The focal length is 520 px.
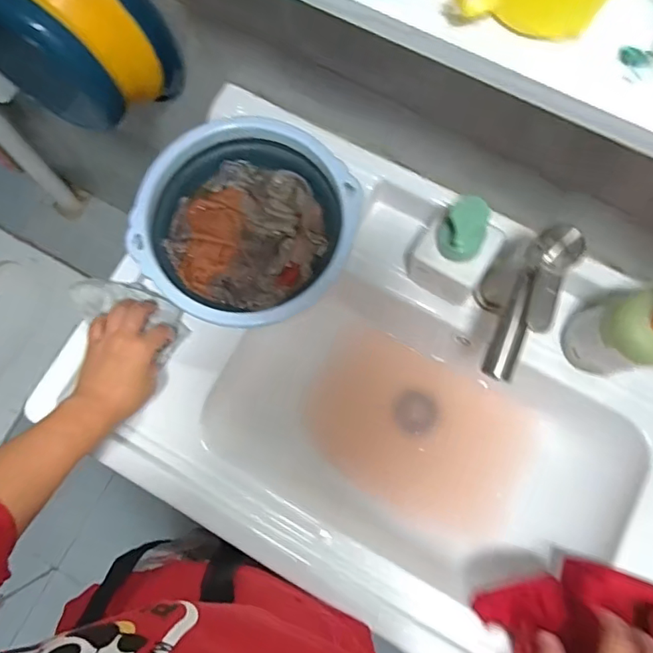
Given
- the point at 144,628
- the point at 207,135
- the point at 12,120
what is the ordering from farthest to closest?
the point at 12,120 → the point at 207,135 → the point at 144,628

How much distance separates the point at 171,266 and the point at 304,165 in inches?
7.38

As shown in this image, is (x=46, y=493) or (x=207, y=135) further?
(x=207, y=135)

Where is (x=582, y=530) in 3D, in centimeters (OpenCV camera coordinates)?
(29.8, 23.9, 63.8)

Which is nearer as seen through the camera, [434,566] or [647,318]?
[647,318]

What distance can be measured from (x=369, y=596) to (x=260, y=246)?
385 millimetres

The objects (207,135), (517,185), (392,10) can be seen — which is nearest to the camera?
(392,10)

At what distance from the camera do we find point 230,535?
545 mm

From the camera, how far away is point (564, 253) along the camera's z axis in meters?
0.478

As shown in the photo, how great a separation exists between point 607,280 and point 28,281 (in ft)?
4.729

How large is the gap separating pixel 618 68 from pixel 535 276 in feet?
0.700

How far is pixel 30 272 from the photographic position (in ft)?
4.705

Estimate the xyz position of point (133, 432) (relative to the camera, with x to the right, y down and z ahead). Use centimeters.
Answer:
(-22.1, 12.1, 58.2)

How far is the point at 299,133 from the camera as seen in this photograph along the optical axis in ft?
1.862

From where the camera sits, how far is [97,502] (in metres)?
1.256

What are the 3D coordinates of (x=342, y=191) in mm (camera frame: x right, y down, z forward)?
(15, -143, 556)

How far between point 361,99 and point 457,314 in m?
0.326

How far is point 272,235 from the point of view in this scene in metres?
0.592

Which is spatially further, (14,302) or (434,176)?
(14,302)

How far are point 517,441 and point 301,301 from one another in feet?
1.203

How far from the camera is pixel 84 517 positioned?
1.249 metres

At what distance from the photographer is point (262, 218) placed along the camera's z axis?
59.6cm

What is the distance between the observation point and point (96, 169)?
58.03 inches
